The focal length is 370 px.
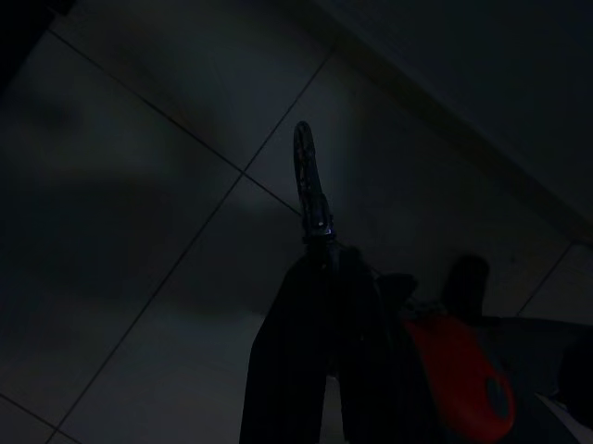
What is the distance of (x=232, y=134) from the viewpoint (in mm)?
576

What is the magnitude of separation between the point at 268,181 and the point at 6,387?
52.9 centimetres

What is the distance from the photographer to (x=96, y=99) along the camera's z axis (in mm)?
559

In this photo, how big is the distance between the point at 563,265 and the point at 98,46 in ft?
2.807

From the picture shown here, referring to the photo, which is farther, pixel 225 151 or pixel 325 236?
pixel 225 151

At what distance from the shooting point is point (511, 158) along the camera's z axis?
0.561m

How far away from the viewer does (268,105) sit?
57.4 cm

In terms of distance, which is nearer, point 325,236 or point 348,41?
point 325,236

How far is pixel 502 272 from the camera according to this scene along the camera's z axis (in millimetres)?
642

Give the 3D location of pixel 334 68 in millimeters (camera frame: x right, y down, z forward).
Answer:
(57, -237, 568)

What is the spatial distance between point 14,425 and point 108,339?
0.203 meters

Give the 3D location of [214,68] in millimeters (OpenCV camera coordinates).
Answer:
(-126, -235, 562)

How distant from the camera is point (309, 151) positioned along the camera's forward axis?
10.5 centimetres

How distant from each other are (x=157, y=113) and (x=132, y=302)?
0.302 m

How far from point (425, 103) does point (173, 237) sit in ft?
1.444

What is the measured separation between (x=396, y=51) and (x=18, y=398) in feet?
2.596

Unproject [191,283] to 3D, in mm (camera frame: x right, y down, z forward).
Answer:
(-171, 99, 599)

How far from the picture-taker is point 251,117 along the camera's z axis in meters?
0.575

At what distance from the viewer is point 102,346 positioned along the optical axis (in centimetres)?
59.5

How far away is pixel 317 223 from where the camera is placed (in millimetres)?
97

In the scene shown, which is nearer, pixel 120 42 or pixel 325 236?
pixel 325 236
